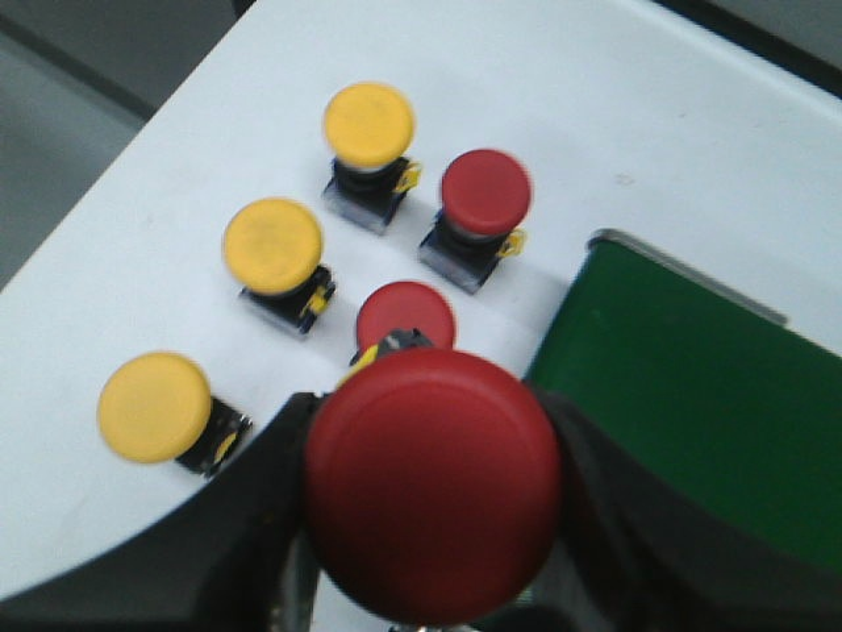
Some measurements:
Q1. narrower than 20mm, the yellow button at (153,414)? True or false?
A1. false

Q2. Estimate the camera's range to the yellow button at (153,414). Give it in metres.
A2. Approximately 0.225m.

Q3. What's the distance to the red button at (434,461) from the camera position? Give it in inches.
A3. The depth is 3.7in.

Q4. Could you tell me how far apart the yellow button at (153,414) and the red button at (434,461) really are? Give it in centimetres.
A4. Straight line: 16.2cm.

